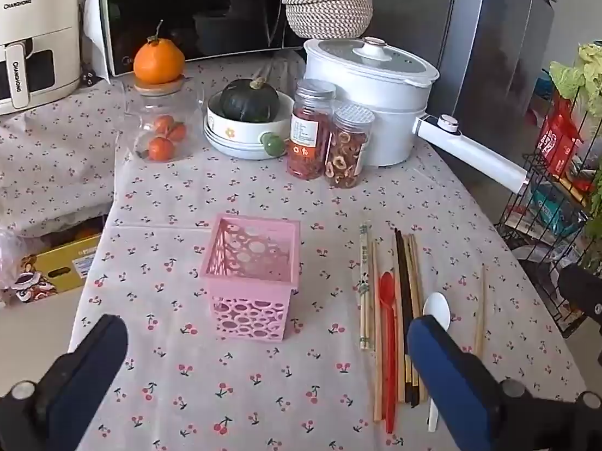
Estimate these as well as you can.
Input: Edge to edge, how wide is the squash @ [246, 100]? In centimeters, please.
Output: 9.9 centimeters
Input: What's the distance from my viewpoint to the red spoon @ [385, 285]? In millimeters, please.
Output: 362 millimeters or so.
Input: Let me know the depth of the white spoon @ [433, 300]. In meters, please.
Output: I'd say 0.342 meters.
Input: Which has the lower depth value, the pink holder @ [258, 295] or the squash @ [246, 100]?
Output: The pink holder, it seems.
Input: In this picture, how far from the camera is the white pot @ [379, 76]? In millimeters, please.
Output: About 421 millimeters.
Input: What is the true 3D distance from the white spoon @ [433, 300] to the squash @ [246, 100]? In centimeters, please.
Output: Approximately 39.2 centimeters.
